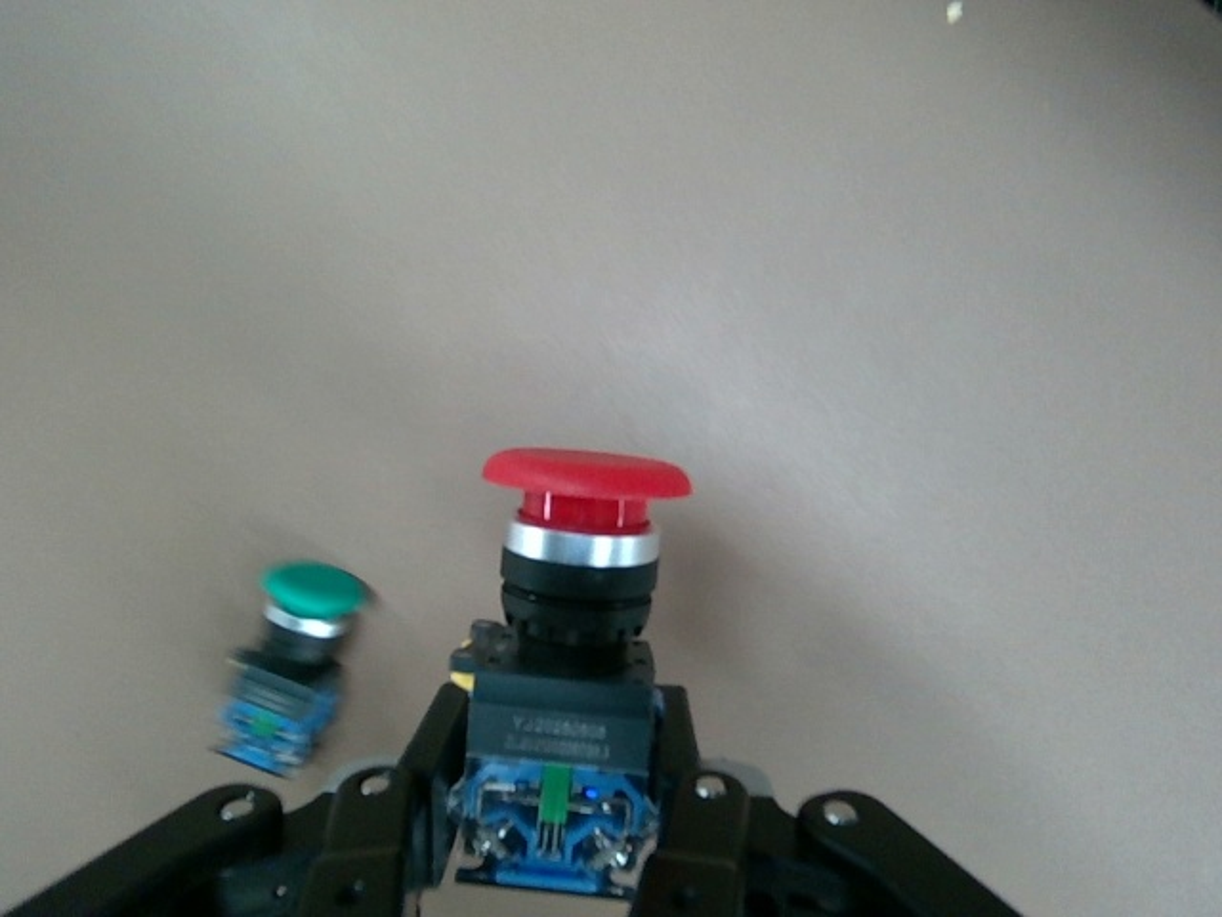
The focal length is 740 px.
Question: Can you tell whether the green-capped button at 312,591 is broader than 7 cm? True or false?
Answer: False

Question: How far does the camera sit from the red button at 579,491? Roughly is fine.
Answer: 13 cm

